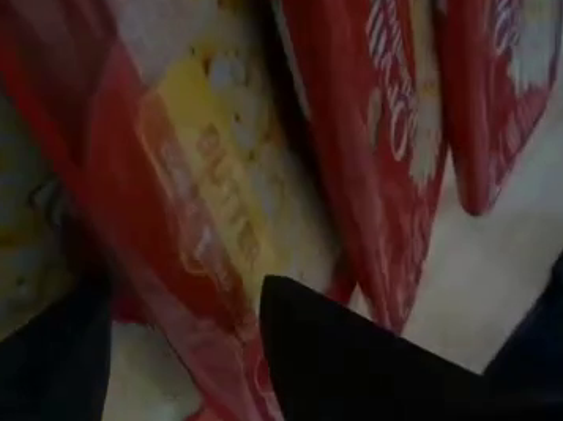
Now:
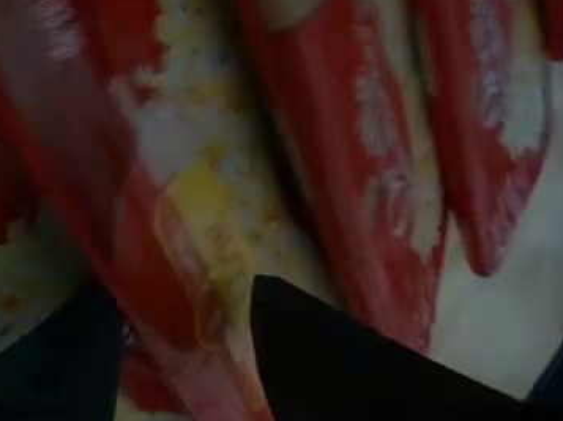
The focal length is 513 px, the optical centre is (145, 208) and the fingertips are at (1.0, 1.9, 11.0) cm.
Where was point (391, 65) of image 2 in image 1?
out of view
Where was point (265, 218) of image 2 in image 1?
[261, 137]
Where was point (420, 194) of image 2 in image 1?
[421, 122]
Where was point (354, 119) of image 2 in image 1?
[362, 20]
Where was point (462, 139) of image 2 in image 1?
[470, 64]
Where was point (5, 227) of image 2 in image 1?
out of view
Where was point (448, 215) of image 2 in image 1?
[446, 150]
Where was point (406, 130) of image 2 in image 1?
[411, 48]
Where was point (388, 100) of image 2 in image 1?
[397, 8]
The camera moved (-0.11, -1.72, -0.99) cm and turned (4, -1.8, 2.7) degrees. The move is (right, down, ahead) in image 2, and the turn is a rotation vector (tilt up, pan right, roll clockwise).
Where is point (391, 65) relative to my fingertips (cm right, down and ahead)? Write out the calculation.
In image 1: out of view, so can't triangulate
Depth ≈ 13.0 cm
Right of the camera = (x − centre x) × depth ÷ focal length = (391 − 145) × 13.0 ÷ 513 = 6.2 cm
Down from the camera = (y − centre y) × depth ÷ focal length = (65 − 208) × 13.0 ÷ 513 = -3.6 cm
From the fingertips = (right, down, depth) − fingertips = (6.2, -3.6, 13.0) − (1.0, 1.9, 11.0) = (5.2, -5.5, 2.0) cm
Between the fingers? no
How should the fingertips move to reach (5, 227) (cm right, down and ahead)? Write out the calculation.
In image 1: out of view, so can't triangulate
Depth ≈ 9.0 cm
Right of the camera = (x − centre x) × depth ÷ focal length = (5 − 145) × 9.0 ÷ 513 = -2.5 cm
Down from the camera = (y − centre y) × depth ÷ focal length = (227 − 208) × 9.0 ÷ 513 = 0.3 cm
From the fingertips = (right, down, depth) − fingertips = (-2.5, 0.3, 9.0) − (1.0, 1.9, 11.0) = (-3.5, -1.6, -2.0) cm
Between the fingers? no
